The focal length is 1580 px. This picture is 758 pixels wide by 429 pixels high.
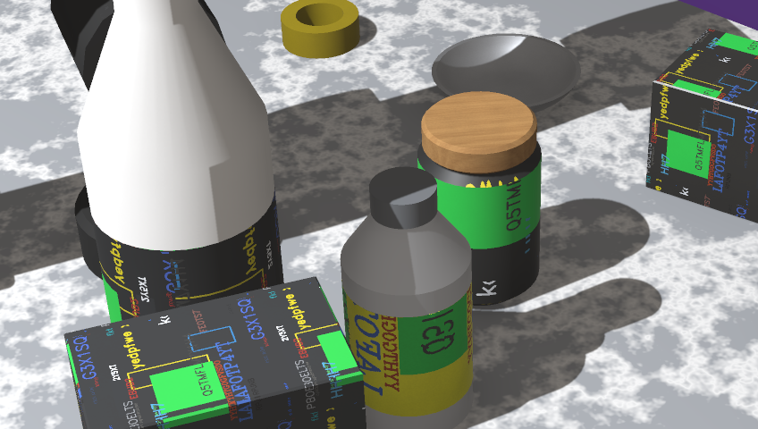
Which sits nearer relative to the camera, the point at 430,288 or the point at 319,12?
the point at 430,288

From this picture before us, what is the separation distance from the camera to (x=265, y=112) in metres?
0.635

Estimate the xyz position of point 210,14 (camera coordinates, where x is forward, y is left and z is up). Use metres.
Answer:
(0.770, 0.082, 0.097)

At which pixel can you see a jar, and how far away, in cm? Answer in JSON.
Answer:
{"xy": [488, 186], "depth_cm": 77.6}

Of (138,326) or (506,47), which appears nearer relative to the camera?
(138,326)

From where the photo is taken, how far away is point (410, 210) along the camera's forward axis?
2.257 ft

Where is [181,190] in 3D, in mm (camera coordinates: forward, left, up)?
(608, 76, 9)

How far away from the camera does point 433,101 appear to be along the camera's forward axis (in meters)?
0.995

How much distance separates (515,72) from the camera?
1.011m

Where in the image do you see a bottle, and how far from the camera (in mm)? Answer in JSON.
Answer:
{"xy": [409, 306], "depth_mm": 699}

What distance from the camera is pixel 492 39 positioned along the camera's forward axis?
3.345ft

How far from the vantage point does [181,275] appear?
0.631 meters

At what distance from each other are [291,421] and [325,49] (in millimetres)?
525

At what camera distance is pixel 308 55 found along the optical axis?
1045 mm

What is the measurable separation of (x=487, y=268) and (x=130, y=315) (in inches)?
8.63

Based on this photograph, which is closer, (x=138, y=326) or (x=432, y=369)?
(x=138, y=326)

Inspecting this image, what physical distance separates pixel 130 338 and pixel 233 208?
0.080 meters

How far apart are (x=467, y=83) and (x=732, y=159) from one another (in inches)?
7.98

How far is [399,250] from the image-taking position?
2.283 feet
